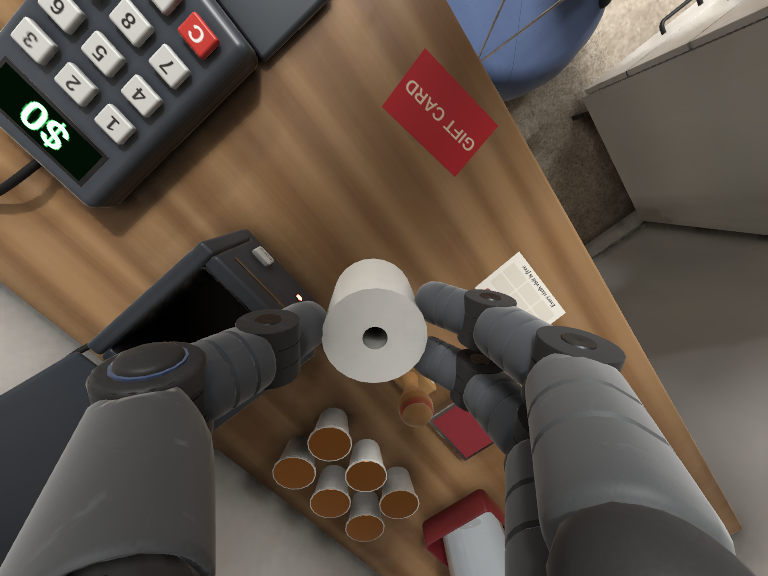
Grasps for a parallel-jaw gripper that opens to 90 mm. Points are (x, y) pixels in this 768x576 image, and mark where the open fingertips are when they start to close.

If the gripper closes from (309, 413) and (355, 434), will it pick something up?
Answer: Yes

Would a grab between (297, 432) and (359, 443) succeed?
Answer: No

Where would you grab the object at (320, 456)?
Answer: [[303, 421], [362, 427]]

